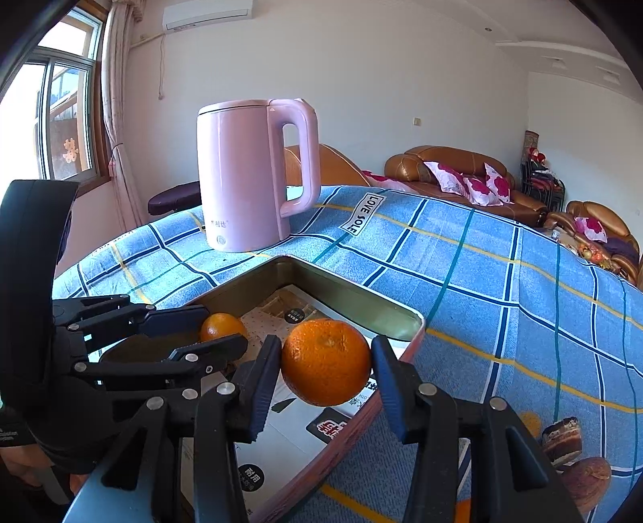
Operator: How much more depth does the spot at column 203, row 254 have than the spot at column 378, row 484, in cm?
Robot: about 22.8 centimetres
Operator: What's the camera depth reading for the spot at column 220, row 145, in cm?
Robot: about 27.3 centimetres
Operator: Work out how far the spot at column 268, row 382 is from the camera's viewpoint. In cm, please.
Robot: about 8.6 centimetres
